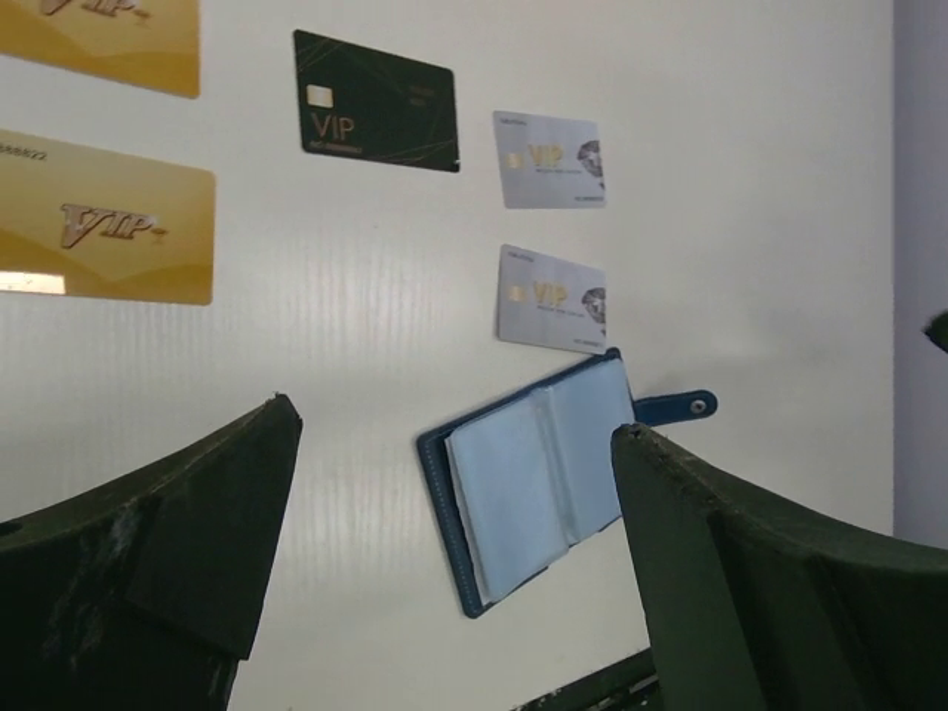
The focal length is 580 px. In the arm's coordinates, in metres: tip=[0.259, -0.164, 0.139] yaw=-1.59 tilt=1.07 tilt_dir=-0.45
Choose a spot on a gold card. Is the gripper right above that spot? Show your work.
Gold card: pixel (97, 222)
Going straight down, the gripper lands at: (287, 417)
Gap right in the picture ~ -0.071 m
Gap up in the picture ~ 0.073 m
Picture right, in the arm's axes = (cos(yaw), sin(yaw)) = (cos(-1.59), sin(-1.59)) = (-0.019, -1.000)
Picture up, in the arm's axes = (-sin(yaw), cos(yaw)) = (1.000, -0.019)
Move = gap right * picture right + gap up * picture up = -0.071 * (-0.019, -1.000) + 0.073 * (1.000, -0.019) = (0.074, 0.070) m
Target = tip + move = (0.259, -0.164) + (0.074, 0.070) = (0.333, -0.094) m
Length of the move = sqrt(0.074**2 + 0.070**2) = 0.102 m
Lined up (within 0.02 m)? 0.102 >= 0.02, so no
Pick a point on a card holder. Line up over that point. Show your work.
Card holder: pixel (548, 415)
Going straight down, the gripper lands at: (287, 417)
Gap right in the picture ~ 0.146 m
Gap up in the picture ~ -0.003 m
Picture right, in the arm's axes = (cos(yaw), sin(yaw)) = (cos(-1.59), sin(-1.59)) = (-0.019, -1.000)
Picture up, in the arm's axes = (-sin(yaw), cos(yaw)) = (1.000, -0.019)
Move = gap right * picture right + gap up * picture up = 0.146 * (-0.019, -1.000) + (-0.003) * (1.000, -0.019) = (-0.006, -0.146) m
Target = tip + move = (0.259, -0.164) + (-0.006, -0.146) = (0.253, -0.310) m
Length of the move = sqrt((-0.006)**2 + (-0.146)**2) = 0.146 m
Lined up to begin with (within 0.02 m)? 0.146 >= 0.02, so no
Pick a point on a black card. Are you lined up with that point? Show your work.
Black card: pixel (379, 107)
Going straight down, the gripper lands at: (287, 417)
Gap right in the picture ~ 0.041 m
Gap up in the picture ~ 0.147 m
Picture right, in the arm's axes = (cos(yaw), sin(yaw)) = (cos(-1.59), sin(-1.59)) = (-0.019, -1.000)
Picture up, in the arm's axes = (-sin(yaw), cos(yaw)) = (1.000, -0.019)
Move = gap right * picture right + gap up * picture up = 0.041 * (-0.019, -1.000) + 0.147 * (1.000, -0.019) = (0.146, -0.044) m
Target = tip + move = (0.259, -0.164) + (0.146, -0.044) = (0.405, -0.208) m
Length of the move = sqrt(0.146**2 + (-0.044)**2) = 0.152 m
Lined up (within 0.02 m)? 0.152 >= 0.02, so no
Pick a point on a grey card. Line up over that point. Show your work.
Grey card: pixel (551, 159)
Going straight down, the gripper lands at: (287, 417)
Gap right in the picture ~ 0.154 m
Gap up in the picture ~ 0.148 m
Picture right, in the arm's axes = (cos(yaw), sin(yaw)) = (cos(-1.59), sin(-1.59)) = (-0.019, -1.000)
Picture up, in the arm's axes = (-sin(yaw), cos(yaw)) = (1.000, -0.019)
Move = gap right * picture right + gap up * picture up = 0.154 * (-0.019, -1.000) + 0.148 * (1.000, -0.019) = (0.145, -0.157) m
Target = tip + move = (0.259, -0.164) + (0.145, -0.157) = (0.404, -0.321) m
Length of the move = sqrt(0.145**2 + (-0.157)**2) = 0.214 m
Lined up to begin with (within 0.02 m)? 0.214 >= 0.02, so no
